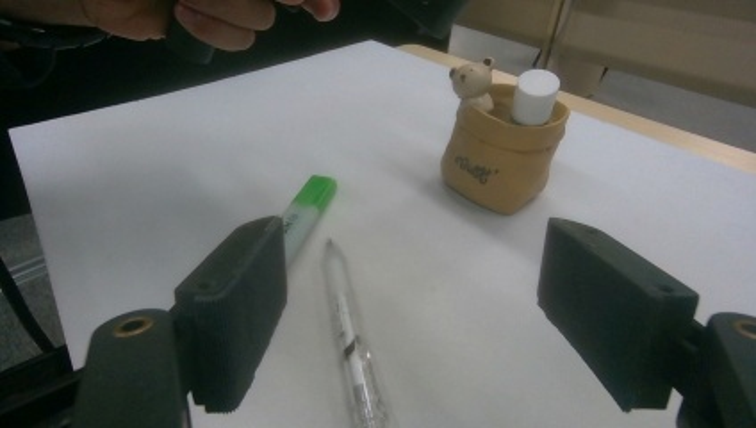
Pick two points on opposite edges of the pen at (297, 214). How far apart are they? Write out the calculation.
Physical size ~ 2.5 cm
Opposite edges: (287, 207), (314, 225)
Size in pixels = sqrt((314 - 287)**2 + (225 - 207)**2) = 32 px
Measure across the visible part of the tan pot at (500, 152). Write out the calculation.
Physical size ~ 7.3 cm
Opposite edges: (454, 131), (548, 164)
Size in pixels = sqrt((548 - 454)**2 + (164 - 131)**2) = 100 px
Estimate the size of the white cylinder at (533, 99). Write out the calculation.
Physical size ~ 3.3 cm
Opposite edges: (527, 123), (542, 70)
Size in pixels = sqrt((542 - 527)**2 + (123 - 70)**2) = 55 px
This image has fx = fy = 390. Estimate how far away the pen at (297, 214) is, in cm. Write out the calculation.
Depth = focal length * physical size / size in pixels = 390 * 2.5 / 32 = 30.5 cm
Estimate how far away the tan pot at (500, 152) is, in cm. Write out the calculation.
Depth = focal length * physical size / size in pixels = 390 * 7.3 / 100 = 28.5 cm
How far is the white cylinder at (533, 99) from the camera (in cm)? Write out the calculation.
Depth = focal length * physical size / size in pixels = 390 * 3.3 / 55 = 23.4 cm
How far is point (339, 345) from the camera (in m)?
0.22
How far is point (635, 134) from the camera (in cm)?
40.6
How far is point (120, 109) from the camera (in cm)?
44.0
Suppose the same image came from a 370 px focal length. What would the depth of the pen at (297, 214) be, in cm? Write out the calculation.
Depth = focal length * physical size / size in pixels = 370 * 2.5 / 32 = 28.9 cm
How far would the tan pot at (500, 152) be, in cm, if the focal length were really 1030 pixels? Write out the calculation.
Depth = focal length * physical size / size in pixels = 1030 * 7.3 / 100 = 75.2 cm
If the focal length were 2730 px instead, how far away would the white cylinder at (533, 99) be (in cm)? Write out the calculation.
Depth = focal length * physical size / size in pixels = 2730 * 3.3 / 55 = 163.8 cm
